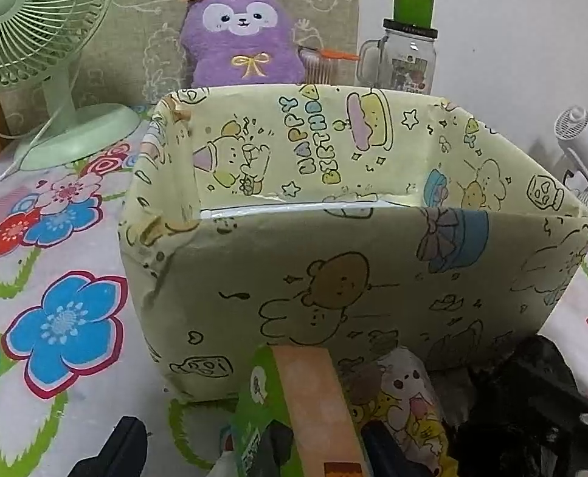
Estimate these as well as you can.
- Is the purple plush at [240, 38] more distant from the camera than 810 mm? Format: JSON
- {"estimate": false}
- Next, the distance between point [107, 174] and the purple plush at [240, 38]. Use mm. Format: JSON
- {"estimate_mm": 223}
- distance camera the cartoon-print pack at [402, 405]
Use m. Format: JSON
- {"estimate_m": 0.124}
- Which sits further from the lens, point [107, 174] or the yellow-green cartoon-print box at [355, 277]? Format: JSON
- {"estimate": "point [107, 174]"}
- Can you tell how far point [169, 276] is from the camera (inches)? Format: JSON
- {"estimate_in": 3.7}
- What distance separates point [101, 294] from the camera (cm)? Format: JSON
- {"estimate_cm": 20.5}
